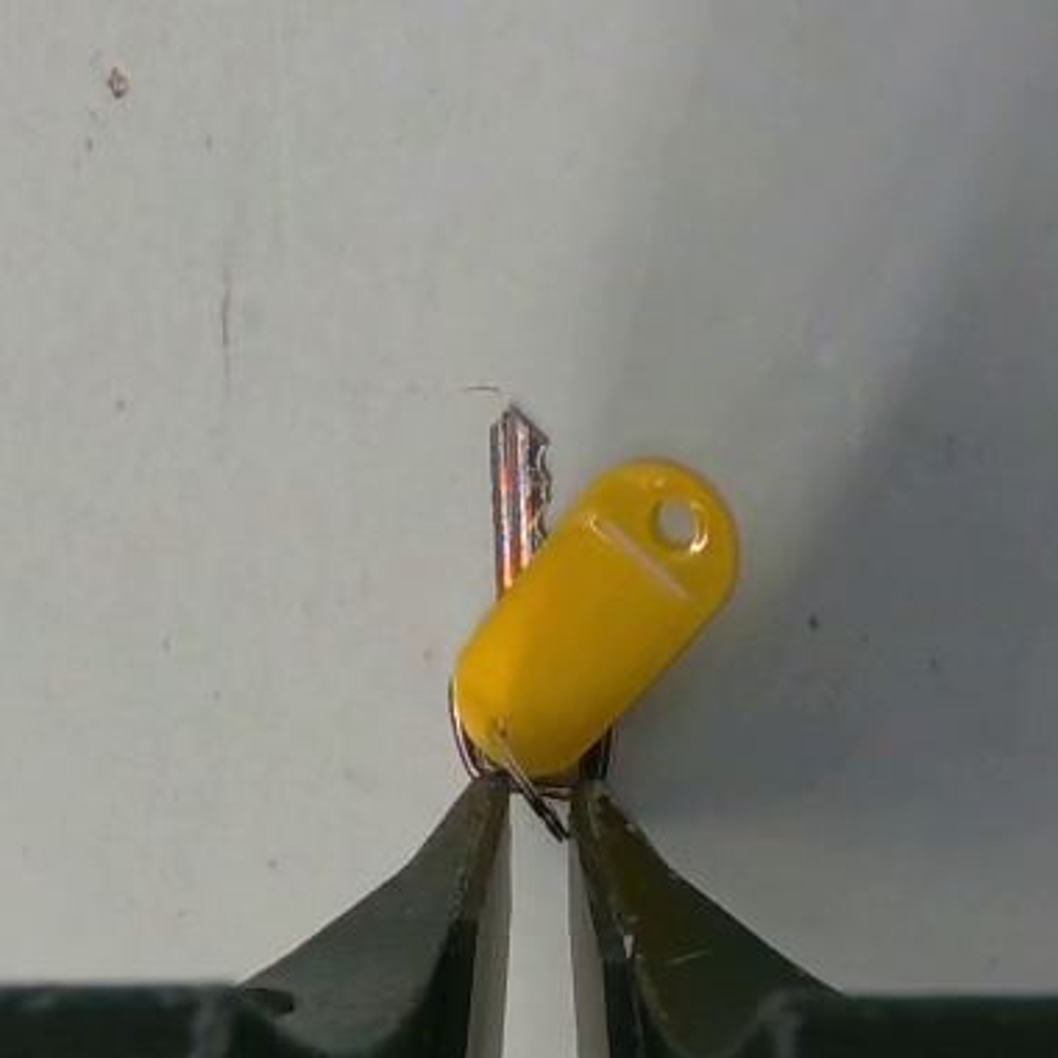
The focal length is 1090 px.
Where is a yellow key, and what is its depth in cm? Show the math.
Pixel: (636, 569)
Edge pixels: (484, 753), (705, 485)
Apparent size = √((705 - 484)² + (753 - 485)²) = 347 px
Actual size ≈ 4.7 cm
Distance = focal length · actual size / apparent size = 1090 · 4.7 / 347 = 14.8 cm
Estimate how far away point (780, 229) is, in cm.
12.1
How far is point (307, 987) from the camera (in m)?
0.08
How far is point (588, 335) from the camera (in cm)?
13.6
